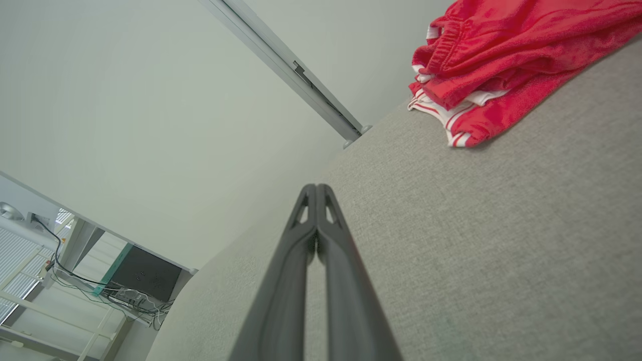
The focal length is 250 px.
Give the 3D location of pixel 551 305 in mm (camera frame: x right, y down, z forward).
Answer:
(122, 67, 121)

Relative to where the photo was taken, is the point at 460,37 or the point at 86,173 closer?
the point at 460,37

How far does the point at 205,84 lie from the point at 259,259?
1.626 feet

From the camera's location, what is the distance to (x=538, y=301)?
0.126 meters

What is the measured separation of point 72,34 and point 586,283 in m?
0.962

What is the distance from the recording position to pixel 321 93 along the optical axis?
656 mm

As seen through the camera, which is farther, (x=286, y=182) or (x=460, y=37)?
(x=286, y=182)

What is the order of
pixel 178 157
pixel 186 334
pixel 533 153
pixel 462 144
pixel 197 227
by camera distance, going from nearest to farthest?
pixel 533 153, pixel 462 144, pixel 186 334, pixel 178 157, pixel 197 227

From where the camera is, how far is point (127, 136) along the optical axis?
2.396ft

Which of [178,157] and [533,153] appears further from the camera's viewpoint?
[178,157]

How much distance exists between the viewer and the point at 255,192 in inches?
33.51

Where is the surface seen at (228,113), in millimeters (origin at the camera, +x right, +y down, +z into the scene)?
(-252, -180, 683)

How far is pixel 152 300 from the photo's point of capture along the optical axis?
1.855 meters

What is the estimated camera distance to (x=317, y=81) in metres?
0.630

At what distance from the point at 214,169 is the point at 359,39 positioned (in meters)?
0.575

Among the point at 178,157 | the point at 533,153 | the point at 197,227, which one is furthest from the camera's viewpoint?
the point at 197,227

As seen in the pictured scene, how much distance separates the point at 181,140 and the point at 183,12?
1.128ft

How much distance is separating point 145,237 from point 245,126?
2.375 feet

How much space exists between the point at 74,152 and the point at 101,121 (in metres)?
0.189

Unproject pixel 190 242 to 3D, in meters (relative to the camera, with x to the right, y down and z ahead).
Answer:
(-0.543, 0.277, 1.023)

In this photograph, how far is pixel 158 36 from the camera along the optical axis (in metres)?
0.573

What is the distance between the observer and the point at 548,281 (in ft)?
0.418

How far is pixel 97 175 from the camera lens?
821 mm
